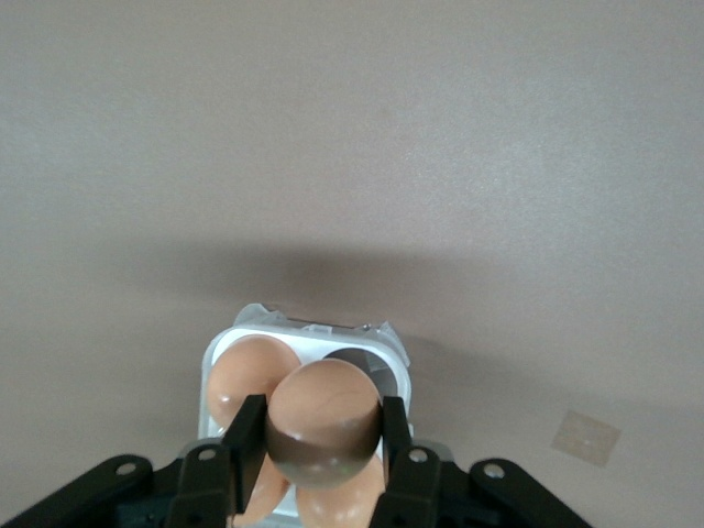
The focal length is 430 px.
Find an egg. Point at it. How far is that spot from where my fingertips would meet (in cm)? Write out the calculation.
Where the fingertips would meet: pixel (326, 420), depth ≈ 16.4 cm
Egg: pixel (323, 415), depth ≈ 13.7 cm
Forward = object depth - fingertip depth = 13.7 - 16.4 = -2.7 cm
Right of the fingertips ≈ 0.1 cm
Down from the fingertips ≈ -1.2 cm
Straight-line distance = √(forward² + right² + down²) = √((-2.7)² + 0.1² + (-1.2)²) = 3.0 cm
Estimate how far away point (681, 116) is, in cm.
20.6
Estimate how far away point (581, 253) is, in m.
0.217
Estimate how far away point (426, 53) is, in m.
0.217
